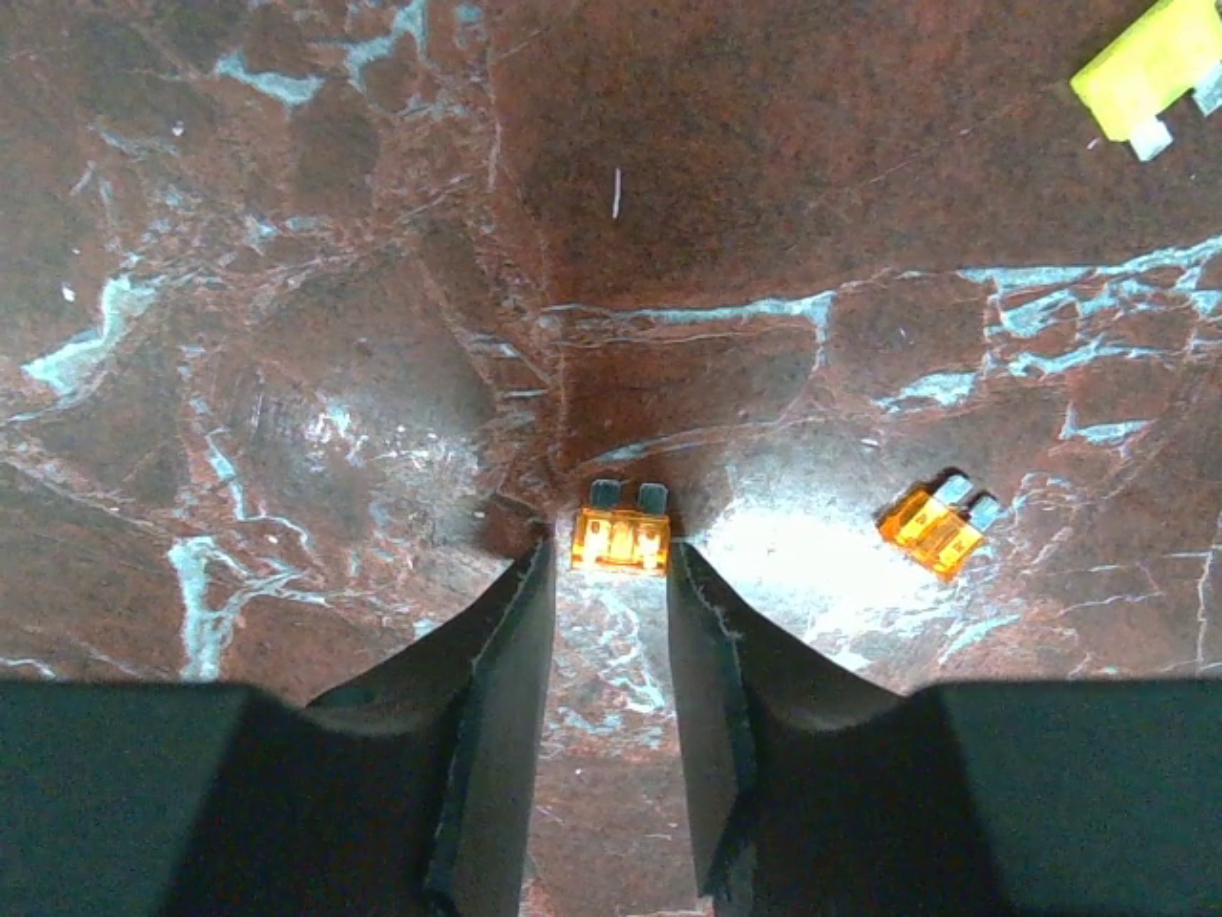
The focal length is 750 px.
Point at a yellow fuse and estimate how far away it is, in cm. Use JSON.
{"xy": [621, 539], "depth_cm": 14.3}
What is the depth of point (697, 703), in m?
0.092
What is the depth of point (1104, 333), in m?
0.130
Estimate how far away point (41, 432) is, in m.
0.136
